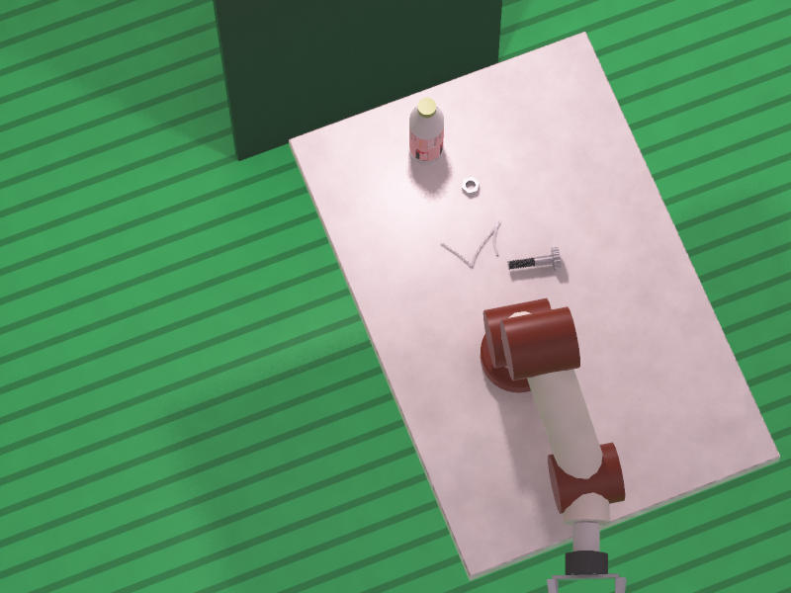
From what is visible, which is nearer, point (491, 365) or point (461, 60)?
point (491, 365)

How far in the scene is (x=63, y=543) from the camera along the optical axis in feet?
17.91

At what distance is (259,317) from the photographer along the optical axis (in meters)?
5.61

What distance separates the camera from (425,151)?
471.5cm

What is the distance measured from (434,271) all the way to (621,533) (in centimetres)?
97.2

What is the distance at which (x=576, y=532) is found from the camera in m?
4.43

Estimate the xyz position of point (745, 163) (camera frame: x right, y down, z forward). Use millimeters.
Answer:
(693, -264, 5713)

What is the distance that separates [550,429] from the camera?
436.6cm

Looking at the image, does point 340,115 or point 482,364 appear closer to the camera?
point 482,364

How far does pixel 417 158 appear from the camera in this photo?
15.595ft

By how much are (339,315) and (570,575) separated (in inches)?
51.26

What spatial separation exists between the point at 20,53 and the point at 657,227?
5.388 ft

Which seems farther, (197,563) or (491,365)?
(197,563)

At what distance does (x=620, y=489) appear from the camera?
4.43m

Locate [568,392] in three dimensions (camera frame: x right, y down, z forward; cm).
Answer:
(25.9, 14.5, 431.7)

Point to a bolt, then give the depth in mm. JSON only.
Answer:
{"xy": [538, 261], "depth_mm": 4681}

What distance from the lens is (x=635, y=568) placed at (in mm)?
5437

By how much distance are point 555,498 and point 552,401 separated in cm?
23.2
